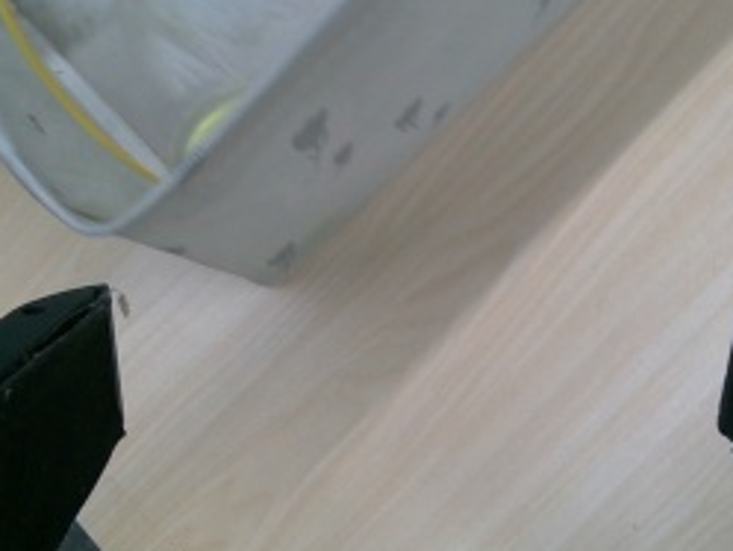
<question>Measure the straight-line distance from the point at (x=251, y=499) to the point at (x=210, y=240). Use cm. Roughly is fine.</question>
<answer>18 centimeters</answer>
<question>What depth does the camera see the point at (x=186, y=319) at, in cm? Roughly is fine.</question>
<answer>39 centimeters</answer>
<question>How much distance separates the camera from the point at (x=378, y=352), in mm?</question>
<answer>367 millimeters</answer>
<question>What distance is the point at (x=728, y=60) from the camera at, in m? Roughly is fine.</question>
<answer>0.36 meters</answer>
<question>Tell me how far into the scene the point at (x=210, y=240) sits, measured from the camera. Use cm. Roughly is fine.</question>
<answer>26 centimeters</answer>
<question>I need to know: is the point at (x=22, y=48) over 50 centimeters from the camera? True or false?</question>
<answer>false</answer>
